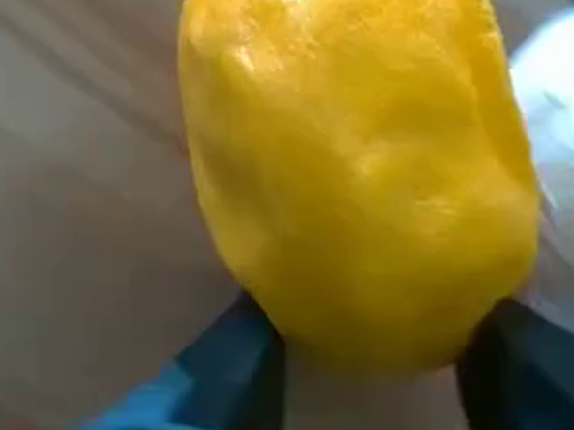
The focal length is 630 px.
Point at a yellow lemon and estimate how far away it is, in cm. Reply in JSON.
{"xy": [361, 148], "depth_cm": 7.3}
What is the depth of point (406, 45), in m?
0.074
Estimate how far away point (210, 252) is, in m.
0.117
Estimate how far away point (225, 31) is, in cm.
7.4
